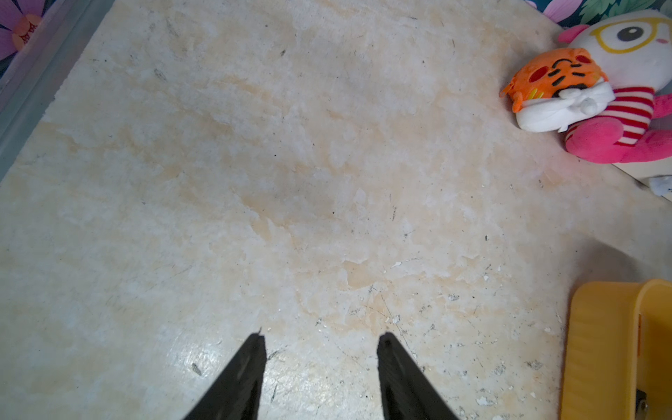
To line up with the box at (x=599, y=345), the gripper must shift right.
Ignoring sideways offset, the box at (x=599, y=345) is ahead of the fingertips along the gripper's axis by 0.112 metres.
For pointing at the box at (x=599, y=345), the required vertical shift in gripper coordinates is down.
